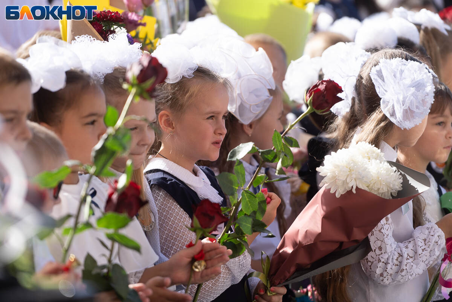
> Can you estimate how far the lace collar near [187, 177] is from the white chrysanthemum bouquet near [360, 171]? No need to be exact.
Somewhere around 0.4 meters.
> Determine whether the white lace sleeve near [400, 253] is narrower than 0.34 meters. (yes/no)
yes
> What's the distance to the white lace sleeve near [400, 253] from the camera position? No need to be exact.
I'd say 1.6 meters.
